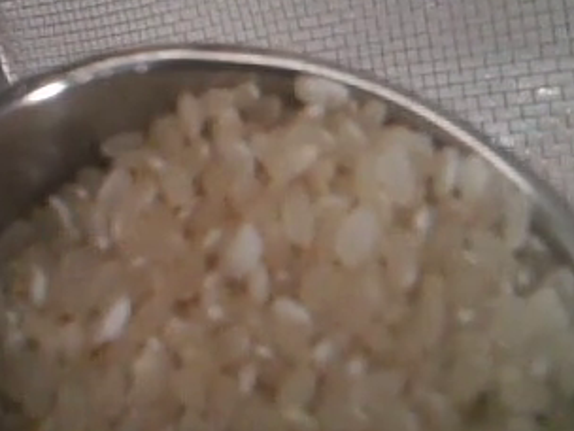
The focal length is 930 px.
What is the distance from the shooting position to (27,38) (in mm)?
225

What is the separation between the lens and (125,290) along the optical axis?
0.286ft

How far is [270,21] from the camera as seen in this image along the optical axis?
19.3 centimetres

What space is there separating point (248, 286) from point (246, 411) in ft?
0.035

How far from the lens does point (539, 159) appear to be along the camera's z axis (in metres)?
0.180

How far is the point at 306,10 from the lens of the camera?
0.188 meters

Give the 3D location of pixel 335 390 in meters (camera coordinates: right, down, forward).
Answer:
(0.004, 0.014, 0.081)

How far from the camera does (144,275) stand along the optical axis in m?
0.088

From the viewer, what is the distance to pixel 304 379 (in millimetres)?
80

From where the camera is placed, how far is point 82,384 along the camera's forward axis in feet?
0.277

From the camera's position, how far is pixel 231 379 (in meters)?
0.081

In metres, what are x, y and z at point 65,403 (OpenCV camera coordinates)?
(-0.020, 0.017, 0.084)

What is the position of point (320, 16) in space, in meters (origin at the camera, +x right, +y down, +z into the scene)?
(0.007, -0.040, 0.188)
